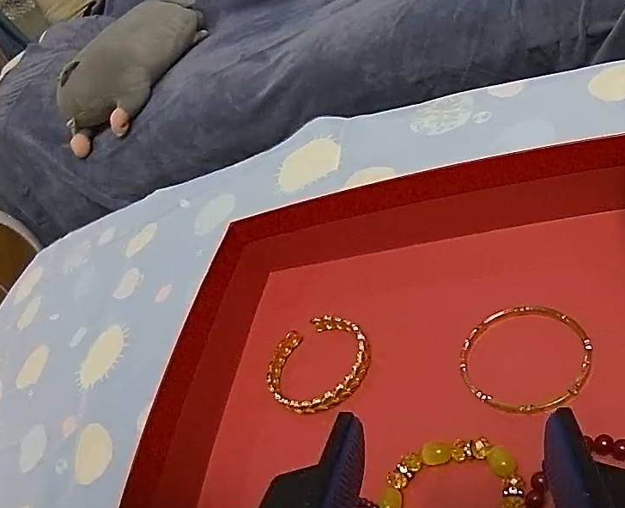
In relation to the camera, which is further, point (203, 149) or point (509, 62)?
point (203, 149)

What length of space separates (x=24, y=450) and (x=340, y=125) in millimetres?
403

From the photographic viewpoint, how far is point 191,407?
0.277 metres

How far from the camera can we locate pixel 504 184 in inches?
10.27

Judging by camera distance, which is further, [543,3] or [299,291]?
[543,3]

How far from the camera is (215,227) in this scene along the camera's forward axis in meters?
0.455

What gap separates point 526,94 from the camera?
366 millimetres

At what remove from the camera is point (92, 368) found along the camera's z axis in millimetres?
415

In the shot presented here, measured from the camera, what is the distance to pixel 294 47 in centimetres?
90.1

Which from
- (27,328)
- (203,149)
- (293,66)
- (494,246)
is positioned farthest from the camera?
(203,149)

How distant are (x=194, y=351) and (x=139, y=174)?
0.863 m

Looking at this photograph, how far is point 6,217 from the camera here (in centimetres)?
118.7

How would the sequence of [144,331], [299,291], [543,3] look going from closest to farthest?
1. [299,291]
2. [144,331]
3. [543,3]

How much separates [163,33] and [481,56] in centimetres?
77.4

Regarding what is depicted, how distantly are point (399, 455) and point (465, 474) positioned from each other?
0.033 meters

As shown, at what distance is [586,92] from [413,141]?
135 mm

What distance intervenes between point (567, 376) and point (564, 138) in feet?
0.585

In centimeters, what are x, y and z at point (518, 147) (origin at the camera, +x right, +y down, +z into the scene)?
(13.4, -7.3, 33.1)

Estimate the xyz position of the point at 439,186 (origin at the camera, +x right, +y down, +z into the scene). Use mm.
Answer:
(66, -36, 275)

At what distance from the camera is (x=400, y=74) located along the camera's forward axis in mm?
802

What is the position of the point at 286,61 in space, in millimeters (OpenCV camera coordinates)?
(-59, -334, 895)

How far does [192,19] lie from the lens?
1248mm

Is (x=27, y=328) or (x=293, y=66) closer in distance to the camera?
(x=27, y=328)
